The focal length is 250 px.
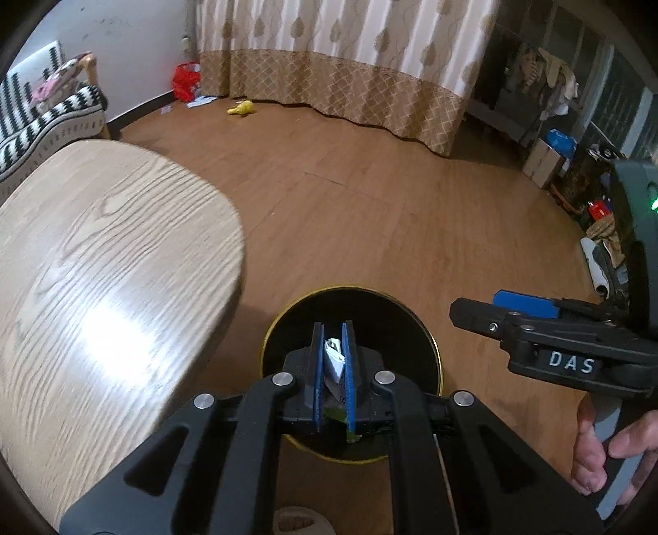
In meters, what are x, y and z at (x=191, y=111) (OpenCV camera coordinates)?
(-0.990, -1.102, 1.356)

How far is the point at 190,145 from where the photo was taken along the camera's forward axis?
1.041m

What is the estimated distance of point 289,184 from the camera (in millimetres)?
918

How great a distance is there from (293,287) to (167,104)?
2055 mm

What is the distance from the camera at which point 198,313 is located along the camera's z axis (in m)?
0.113

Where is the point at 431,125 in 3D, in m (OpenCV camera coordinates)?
(0.603, -0.840, 1.264)

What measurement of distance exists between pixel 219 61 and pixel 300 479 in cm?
228.6

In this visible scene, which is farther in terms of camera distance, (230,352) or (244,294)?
(244,294)

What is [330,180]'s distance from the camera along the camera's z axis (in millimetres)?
974

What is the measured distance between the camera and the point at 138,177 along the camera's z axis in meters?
0.171

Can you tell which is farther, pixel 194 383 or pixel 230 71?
pixel 230 71

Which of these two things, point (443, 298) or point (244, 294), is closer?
point (244, 294)

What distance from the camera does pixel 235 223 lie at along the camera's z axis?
0.154m

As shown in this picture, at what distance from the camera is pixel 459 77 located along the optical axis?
0.960 m

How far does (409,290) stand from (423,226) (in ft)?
1.039

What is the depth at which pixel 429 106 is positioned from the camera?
1197mm

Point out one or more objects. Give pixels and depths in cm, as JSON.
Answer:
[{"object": "black bin", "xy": [432, 354], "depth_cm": 32.8}]

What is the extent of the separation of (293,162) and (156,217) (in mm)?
970
